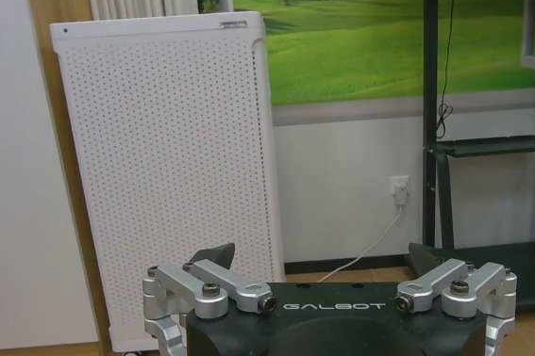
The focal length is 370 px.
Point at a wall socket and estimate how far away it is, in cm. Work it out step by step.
Position in the image: (399, 183)
Endpoints: (399, 176), (399, 204)
Apparent span = 204 - 176 = 28 px
Physical span: about 12.2 cm
Depth = focal length * physical span / apparent span = 370 * 12.2 / 28 = 161.2 cm
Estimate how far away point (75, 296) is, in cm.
115.3
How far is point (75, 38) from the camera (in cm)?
96.3
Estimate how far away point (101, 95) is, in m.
0.998
